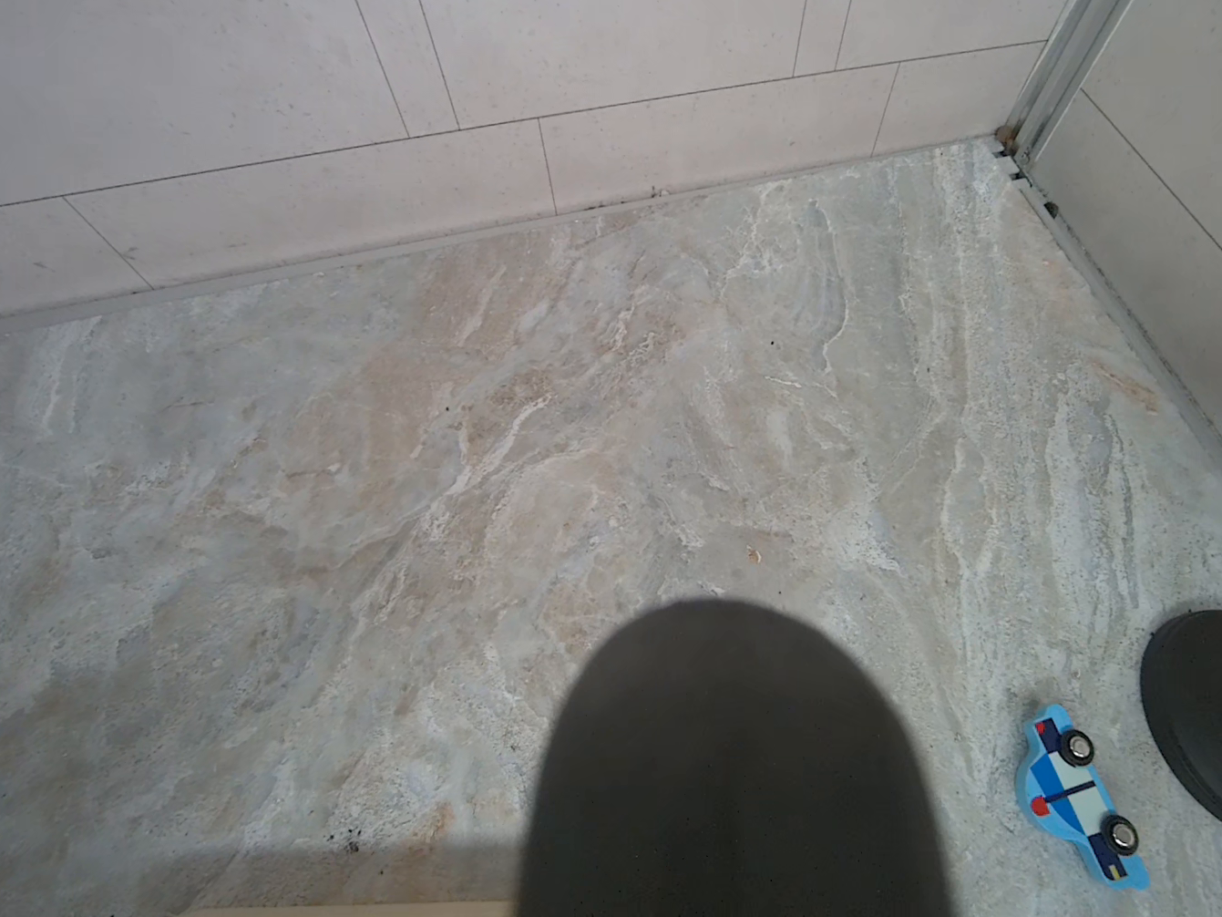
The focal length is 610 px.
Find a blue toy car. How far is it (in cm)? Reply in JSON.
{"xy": [1064, 797], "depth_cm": 32.4}
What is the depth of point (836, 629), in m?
0.378
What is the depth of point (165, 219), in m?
0.462
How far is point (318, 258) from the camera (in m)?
0.524
